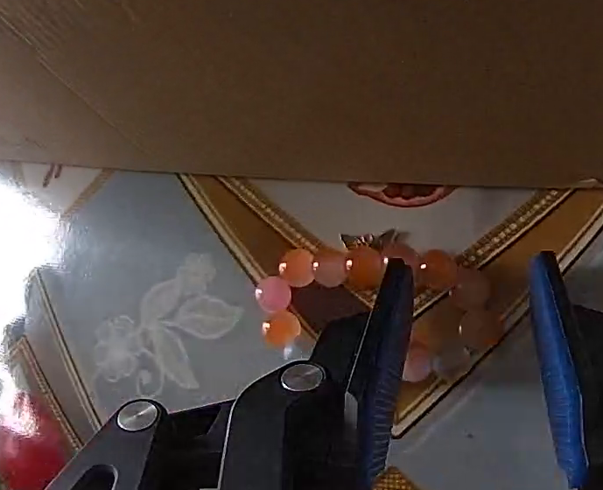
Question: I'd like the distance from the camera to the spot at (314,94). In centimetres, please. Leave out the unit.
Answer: 10.0

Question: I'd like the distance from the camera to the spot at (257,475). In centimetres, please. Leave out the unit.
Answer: 6.8

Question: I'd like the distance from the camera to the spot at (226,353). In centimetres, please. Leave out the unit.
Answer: 13.5

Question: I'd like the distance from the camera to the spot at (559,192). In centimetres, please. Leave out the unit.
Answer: 11.0

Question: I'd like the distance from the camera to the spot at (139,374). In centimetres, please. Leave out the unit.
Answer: 14.5

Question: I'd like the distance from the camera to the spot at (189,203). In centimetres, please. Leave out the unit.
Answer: 15.6

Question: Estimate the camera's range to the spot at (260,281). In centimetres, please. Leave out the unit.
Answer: 13.6

